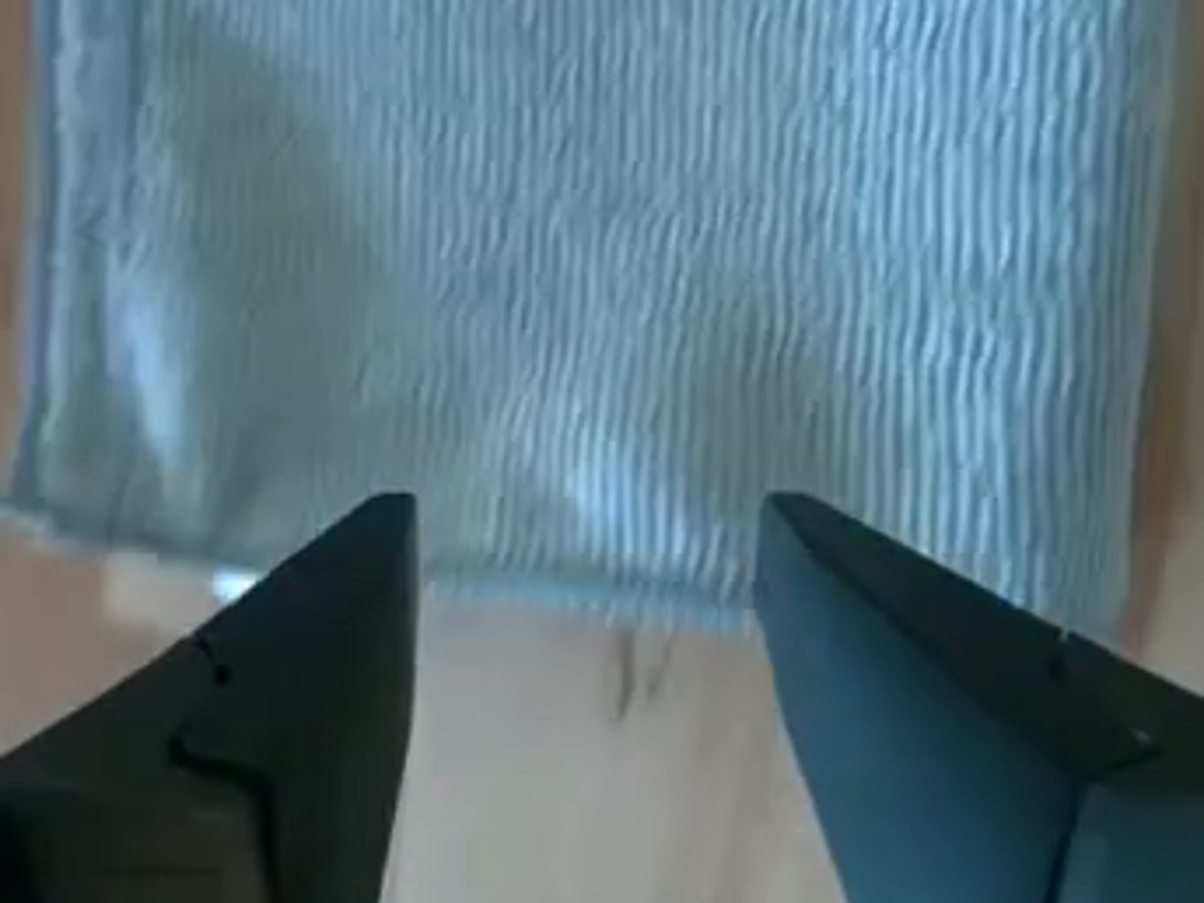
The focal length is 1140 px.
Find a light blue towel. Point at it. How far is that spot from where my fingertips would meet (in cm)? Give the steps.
Where the fingertips would meet: at (607, 552), depth ~ 11.0 cm
Light blue towel: at (607, 50), depth ~ 15.8 cm
Forward = object depth - fingertip depth = 15.8 - 11.0 = 4.8 cm
Right of the fingertips ~ 0.5 cm
Down from the fingertips ~ -6.1 cm
Total distance = sqrt(forward**2 + right**2 + down**2) = sqrt(4.8**2 + 0.5**2 + (-6.1)**2) = 7.8 cm
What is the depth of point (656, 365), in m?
0.160
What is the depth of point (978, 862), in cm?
6.8
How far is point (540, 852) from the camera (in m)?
0.170
